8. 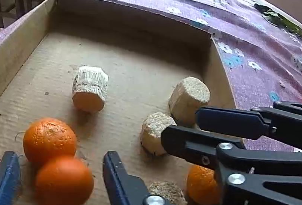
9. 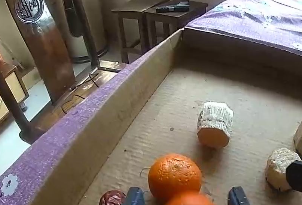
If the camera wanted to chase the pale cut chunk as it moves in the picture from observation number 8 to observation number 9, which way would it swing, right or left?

right

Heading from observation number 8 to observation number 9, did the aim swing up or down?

up

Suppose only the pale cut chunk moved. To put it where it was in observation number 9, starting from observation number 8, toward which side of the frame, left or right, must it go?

right

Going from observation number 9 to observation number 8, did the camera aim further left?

no

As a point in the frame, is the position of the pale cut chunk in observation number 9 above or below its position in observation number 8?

below

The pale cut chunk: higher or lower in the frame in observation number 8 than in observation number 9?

higher

